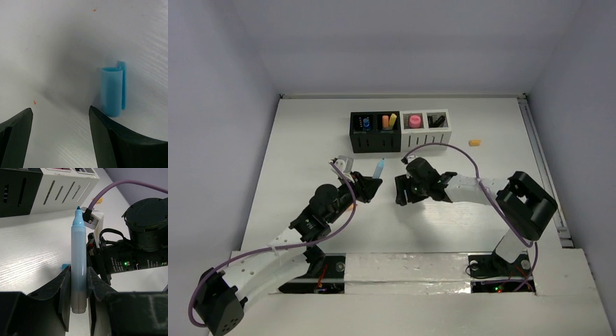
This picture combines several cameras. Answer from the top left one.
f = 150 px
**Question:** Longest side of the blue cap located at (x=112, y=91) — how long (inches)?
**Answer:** ~1.8 in

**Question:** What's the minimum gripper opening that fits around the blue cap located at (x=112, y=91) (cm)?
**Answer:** ~2.2 cm

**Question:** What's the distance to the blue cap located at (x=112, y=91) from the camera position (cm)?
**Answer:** ~12.6 cm

